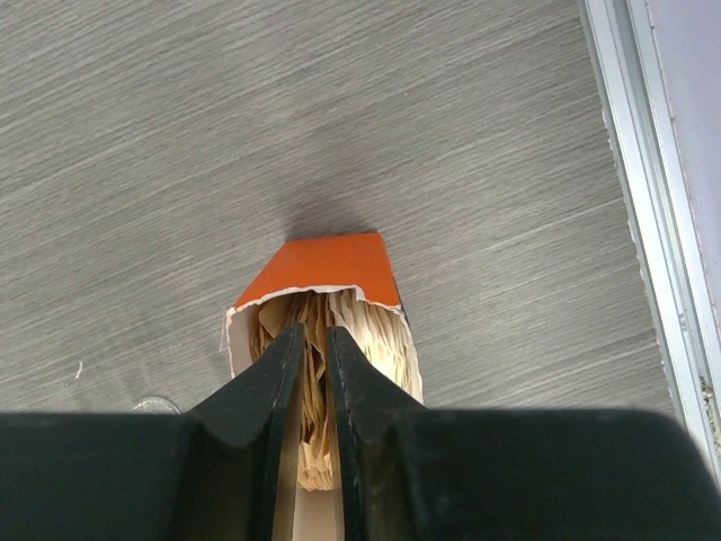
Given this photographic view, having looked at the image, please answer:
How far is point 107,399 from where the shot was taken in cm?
28.4

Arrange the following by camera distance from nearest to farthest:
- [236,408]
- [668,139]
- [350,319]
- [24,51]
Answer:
[236,408] → [350,319] → [24,51] → [668,139]

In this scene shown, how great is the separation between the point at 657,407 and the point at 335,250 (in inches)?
8.85

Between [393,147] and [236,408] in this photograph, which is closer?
[236,408]

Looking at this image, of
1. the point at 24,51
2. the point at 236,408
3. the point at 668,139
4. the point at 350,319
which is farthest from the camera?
the point at 668,139

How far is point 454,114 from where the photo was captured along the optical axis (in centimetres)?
26.0

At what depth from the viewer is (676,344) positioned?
0.30 meters

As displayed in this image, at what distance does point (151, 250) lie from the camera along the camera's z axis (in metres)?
0.27

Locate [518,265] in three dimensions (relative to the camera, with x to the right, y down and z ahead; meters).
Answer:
(0.088, -0.003, 0.280)

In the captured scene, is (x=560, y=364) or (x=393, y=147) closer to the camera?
(x=393, y=147)

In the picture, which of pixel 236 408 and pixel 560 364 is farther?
pixel 560 364

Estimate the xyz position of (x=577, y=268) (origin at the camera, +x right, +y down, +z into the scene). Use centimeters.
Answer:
(12.1, -0.1, 28.2)

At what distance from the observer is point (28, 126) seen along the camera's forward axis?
24.8 centimetres

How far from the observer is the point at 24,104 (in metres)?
0.25

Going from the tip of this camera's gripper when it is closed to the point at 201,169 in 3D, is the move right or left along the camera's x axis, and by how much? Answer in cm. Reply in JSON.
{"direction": "left", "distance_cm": 7.2}

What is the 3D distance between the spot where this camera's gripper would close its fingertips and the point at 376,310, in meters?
0.03

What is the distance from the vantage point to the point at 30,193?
10.06 inches

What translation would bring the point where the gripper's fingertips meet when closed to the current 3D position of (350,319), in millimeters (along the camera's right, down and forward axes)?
(11, -3, 20)

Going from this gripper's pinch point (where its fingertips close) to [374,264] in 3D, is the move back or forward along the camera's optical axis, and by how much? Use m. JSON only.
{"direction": "forward", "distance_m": 0.054}

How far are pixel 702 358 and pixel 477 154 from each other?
20.9cm

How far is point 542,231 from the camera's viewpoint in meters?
0.28

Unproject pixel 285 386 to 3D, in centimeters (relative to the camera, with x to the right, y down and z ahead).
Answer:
(-1.5, 2.3, 9.7)

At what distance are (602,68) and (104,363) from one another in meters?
0.32

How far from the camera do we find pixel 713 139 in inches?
11.03

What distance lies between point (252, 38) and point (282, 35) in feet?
0.05

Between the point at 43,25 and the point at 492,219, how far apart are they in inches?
10.15
